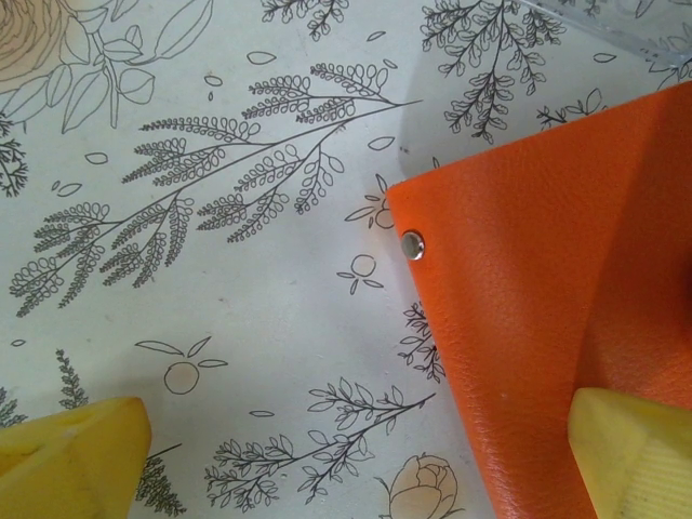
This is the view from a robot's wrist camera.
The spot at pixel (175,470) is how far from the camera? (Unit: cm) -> 10.2 cm.
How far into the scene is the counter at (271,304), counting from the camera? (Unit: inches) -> 4.1 in.
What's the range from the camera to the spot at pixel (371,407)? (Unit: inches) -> 4.1 in.
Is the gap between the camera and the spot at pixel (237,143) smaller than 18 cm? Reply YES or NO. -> YES.
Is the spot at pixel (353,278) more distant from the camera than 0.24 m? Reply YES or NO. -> NO.
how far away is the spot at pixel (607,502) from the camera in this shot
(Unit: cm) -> 8.1 cm.
